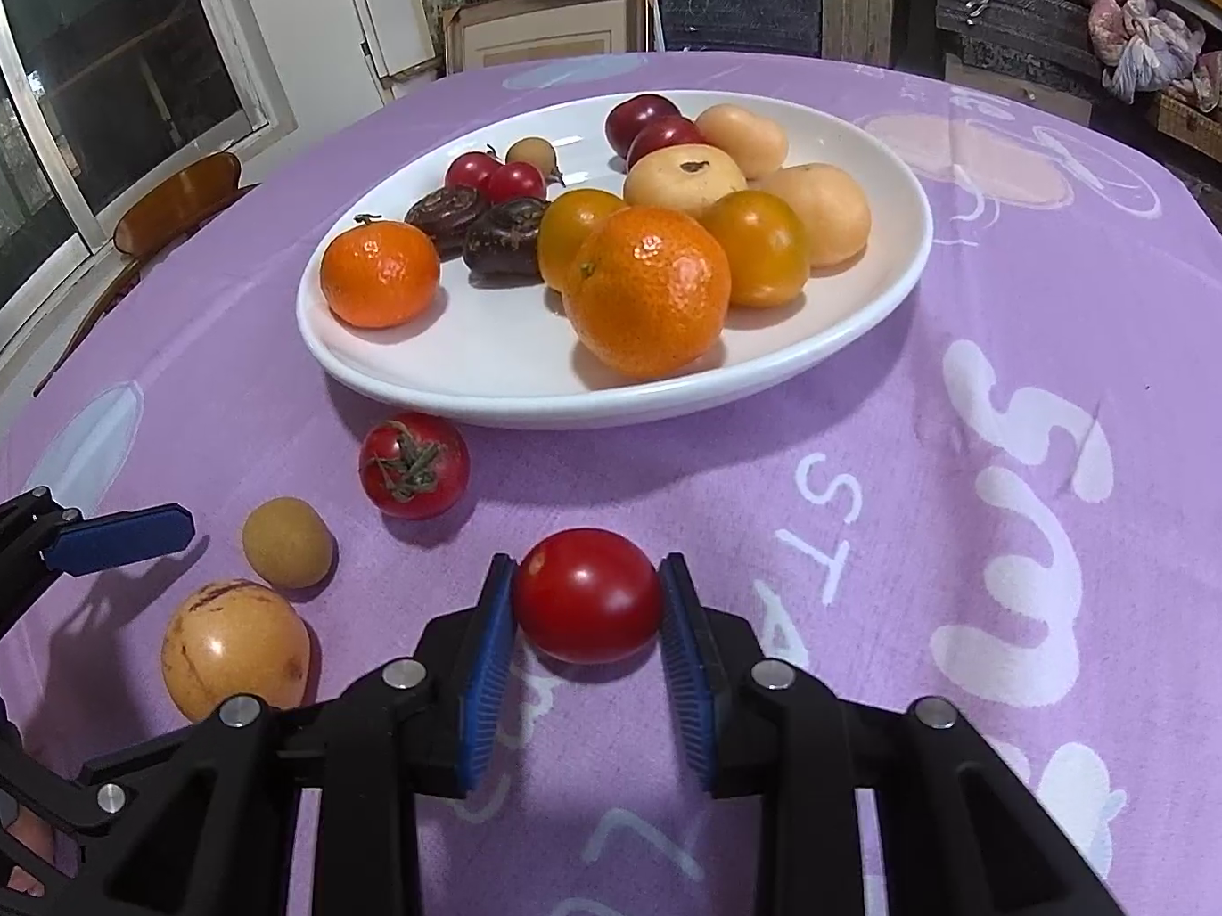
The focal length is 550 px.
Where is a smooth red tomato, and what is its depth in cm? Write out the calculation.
Position in the image: (588, 595)
Edges: (512, 596), (662, 596)
Span in the image = 662 - 512 = 150 px
Physical span ~ 3.1 cm
Distance = focal length * physical span / span in the image = 550 * 3.1 / 150 = 11.4 cm
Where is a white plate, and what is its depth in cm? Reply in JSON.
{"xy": [506, 403], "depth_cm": 12.5}
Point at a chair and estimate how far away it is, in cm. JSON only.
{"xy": [176, 198], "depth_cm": 76.8}
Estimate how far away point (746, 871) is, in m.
0.083
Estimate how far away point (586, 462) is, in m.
0.160
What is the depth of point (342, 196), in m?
0.369
